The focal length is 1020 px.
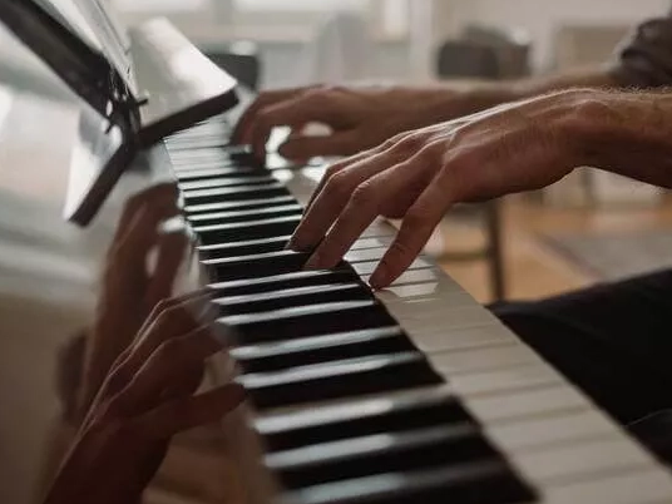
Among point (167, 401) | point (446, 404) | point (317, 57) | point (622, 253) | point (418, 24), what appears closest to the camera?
point (446, 404)

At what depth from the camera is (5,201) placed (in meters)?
0.92

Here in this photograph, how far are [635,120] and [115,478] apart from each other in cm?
38

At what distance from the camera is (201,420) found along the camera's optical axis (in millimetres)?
534

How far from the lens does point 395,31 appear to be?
153 inches

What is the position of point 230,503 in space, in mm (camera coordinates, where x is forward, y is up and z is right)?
(485, -119, -50)

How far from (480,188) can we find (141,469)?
0.26m

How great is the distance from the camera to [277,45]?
382cm

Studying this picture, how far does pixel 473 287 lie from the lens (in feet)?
9.38

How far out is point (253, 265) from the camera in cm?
66

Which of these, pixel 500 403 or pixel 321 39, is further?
pixel 321 39

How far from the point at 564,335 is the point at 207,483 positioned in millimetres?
527

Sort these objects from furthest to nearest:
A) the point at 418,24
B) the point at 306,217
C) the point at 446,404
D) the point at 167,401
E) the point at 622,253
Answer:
the point at 418,24 > the point at 622,253 > the point at 306,217 > the point at 167,401 > the point at 446,404

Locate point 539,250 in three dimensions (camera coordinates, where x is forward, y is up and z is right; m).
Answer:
(3.30, 0.01, 0.66)

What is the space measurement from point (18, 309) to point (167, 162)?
264 mm

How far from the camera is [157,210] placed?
88 centimetres

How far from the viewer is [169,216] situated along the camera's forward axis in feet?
2.80

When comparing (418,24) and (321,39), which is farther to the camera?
(418,24)

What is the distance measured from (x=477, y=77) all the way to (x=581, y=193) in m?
1.38

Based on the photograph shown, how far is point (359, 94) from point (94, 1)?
11.4 inches

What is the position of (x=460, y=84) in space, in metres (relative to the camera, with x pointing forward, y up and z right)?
(1.18, 0.19, 0.14)

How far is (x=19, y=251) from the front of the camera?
2.70 ft

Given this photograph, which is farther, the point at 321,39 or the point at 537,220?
the point at 537,220
